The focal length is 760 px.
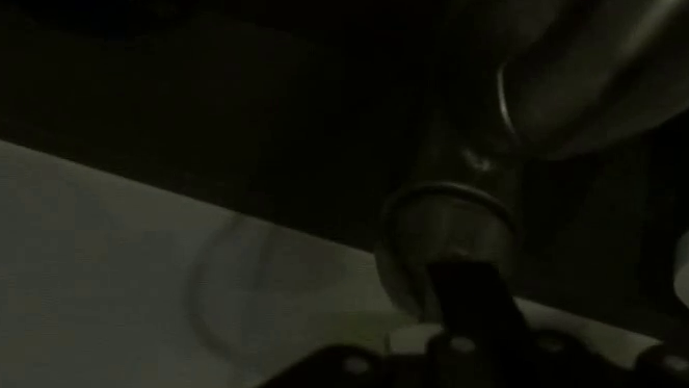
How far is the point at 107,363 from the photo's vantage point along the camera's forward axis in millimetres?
338

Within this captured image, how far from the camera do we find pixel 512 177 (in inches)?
10.27

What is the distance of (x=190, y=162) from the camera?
38.2 centimetres

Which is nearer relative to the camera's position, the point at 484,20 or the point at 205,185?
the point at 484,20

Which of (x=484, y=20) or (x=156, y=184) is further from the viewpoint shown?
(x=156, y=184)

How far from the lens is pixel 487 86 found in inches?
7.70

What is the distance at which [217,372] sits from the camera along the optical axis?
342 mm

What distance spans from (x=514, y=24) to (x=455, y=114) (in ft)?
0.129

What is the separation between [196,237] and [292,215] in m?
0.048

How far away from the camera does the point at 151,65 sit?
40.0 cm

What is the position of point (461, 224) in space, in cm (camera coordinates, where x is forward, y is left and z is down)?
(24.9, -3.8, 1.0)

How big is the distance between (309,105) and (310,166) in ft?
0.114

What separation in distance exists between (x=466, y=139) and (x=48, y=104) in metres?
0.233

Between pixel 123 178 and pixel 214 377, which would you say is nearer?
pixel 214 377

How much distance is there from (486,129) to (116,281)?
0.220 metres

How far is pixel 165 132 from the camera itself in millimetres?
387

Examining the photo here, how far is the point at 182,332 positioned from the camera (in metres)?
0.349

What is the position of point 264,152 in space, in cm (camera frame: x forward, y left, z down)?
(38.6, 4.1, -2.1)

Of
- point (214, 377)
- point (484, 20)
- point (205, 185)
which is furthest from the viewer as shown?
point (205, 185)

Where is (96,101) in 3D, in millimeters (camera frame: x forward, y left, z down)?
(390, 127, -47)

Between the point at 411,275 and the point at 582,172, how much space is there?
0.176 m

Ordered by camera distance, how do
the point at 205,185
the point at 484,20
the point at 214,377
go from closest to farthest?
the point at 484,20 → the point at 214,377 → the point at 205,185

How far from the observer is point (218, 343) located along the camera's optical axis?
1.141ft
